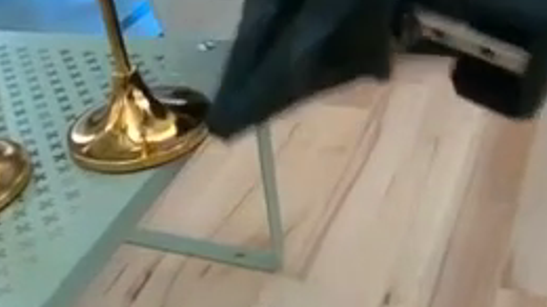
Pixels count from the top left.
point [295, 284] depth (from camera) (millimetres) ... 447
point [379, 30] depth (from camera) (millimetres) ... 291
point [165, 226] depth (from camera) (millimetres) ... 513
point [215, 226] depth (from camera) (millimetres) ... 508
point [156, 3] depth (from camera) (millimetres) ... 626
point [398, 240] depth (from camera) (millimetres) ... 476
